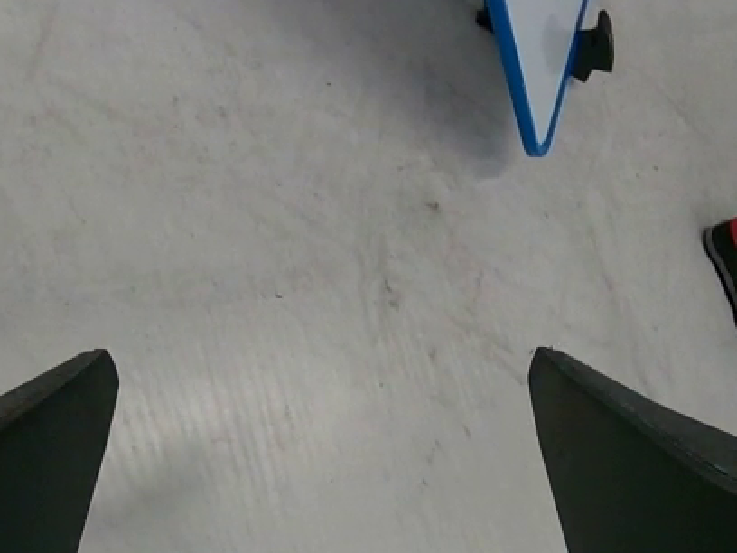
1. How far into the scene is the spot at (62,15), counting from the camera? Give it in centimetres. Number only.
25.4
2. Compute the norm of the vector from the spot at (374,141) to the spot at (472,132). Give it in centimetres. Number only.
5.7
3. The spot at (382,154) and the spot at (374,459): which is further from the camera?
spot at (382,154)
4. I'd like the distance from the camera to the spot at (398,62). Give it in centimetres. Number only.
33.0
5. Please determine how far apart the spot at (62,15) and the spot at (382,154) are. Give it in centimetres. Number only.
13.8
